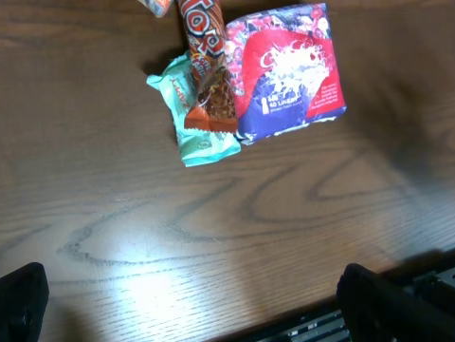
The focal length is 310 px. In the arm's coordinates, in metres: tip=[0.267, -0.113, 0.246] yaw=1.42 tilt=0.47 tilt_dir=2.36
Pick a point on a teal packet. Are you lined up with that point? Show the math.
Teal packet: at (206, 146)
Spot straight below the gripper: (121, 183)
Gap right in the picture ≈ 0.082 m
Gap up in the picture ≈ 0.041 m
Picture right, in the arm's axes = (cos(yaw), sin(yaw)) = (cos(1.42), sin(1.42)) = (0.150, 0.989)
Picture up, in the arm's axes = (-sin(yaw), cos(yaw)) = (-0.989, 0.150)
Move = gap right × picture right + gap up × picture up = 0.082 × (0.150, 0.989) + 0.041 × (-0.989, 0.150) = (-0.028, 0.087) m
Target = tip + move = (0.267, -0.113) + (-0.028, 0.087) = (0.239, -0.026) m
Length of the move = √((-0.028)² + 0.087²) = 0.091 m
Lined up (within 0.02 m)? 0.091 ≥ 0.02, so no
